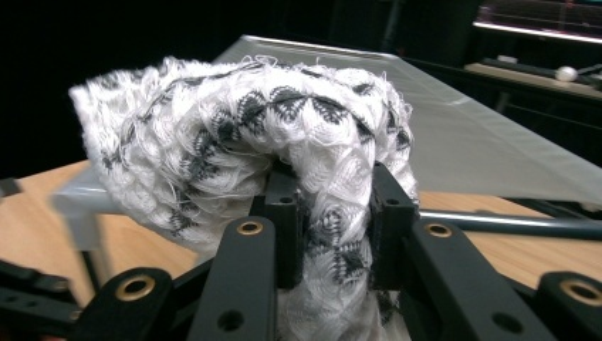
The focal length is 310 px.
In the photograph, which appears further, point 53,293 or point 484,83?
point 484,83

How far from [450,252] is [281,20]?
5.450 ft

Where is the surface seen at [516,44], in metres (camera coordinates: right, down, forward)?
(0.975, -0.568, 1.383)

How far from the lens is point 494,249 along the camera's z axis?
40.8 centimetres

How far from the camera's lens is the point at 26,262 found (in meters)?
0.31

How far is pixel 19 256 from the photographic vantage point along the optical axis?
31.2 centimetres

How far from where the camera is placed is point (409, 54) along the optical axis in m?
1.82

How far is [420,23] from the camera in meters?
1.70

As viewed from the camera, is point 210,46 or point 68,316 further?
point 210,46

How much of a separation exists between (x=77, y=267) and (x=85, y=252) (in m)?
0.23

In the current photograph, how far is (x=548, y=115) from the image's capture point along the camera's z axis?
1.47 metres

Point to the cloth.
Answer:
(249,120)

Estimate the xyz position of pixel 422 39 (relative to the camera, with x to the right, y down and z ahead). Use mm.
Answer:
(672, -723, 1692)

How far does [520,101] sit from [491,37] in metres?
0.34

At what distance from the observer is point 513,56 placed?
140.7 cm

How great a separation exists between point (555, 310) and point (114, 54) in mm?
1285

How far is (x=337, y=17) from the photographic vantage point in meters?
1.42
